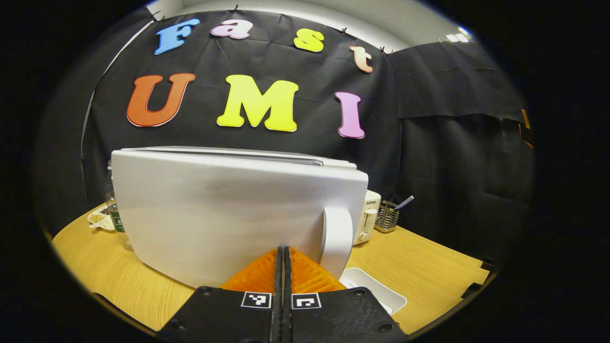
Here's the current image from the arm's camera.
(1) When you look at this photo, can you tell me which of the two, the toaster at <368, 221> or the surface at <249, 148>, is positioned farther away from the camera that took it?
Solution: The surface at <249, 148>.
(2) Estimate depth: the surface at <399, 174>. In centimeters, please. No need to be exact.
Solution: 96 centimeters.
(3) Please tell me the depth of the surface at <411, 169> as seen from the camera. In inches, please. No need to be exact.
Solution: 35 inches.
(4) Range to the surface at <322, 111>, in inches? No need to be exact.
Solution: 30 inches.
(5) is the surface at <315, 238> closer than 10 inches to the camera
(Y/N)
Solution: Y.
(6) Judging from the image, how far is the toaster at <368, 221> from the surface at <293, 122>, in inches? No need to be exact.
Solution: 22 inches.
